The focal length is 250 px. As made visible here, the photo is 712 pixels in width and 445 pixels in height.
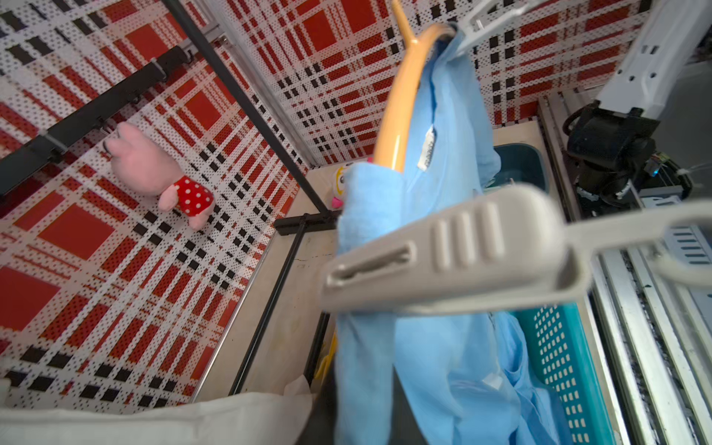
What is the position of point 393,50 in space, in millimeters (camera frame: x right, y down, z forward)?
(87, -407, 641)

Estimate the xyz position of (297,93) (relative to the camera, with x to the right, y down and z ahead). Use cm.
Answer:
(-19.7, -37.7, 79.3)

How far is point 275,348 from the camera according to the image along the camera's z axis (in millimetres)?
530

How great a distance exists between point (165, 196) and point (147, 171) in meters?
0.050

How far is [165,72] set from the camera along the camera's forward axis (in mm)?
530

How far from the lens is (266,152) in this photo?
82.1 cm

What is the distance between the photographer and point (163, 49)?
1.846ft

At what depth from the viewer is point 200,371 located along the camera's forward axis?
2.003 feet

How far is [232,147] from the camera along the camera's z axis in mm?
713

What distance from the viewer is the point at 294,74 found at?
2.455 feet

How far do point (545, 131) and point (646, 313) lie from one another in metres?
0.403

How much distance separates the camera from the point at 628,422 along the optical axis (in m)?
0.285

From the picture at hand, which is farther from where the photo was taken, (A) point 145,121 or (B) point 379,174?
(A) point 145,121

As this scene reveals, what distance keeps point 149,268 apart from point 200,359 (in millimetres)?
245

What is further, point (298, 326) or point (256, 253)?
point (256, 253)

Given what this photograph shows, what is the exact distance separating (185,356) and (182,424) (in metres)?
0.311

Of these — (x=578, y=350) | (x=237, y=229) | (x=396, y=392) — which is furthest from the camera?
(x=237, y=229)
